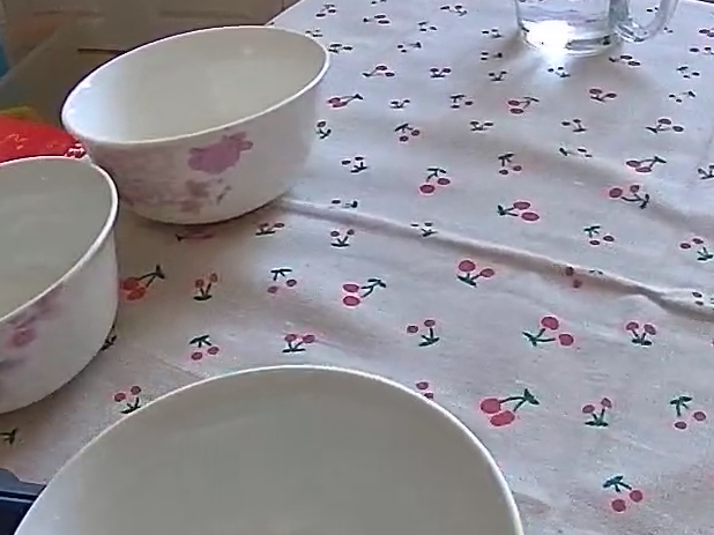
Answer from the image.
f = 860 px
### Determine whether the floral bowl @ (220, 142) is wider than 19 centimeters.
no

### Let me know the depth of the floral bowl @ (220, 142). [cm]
about 30.1 centimeters

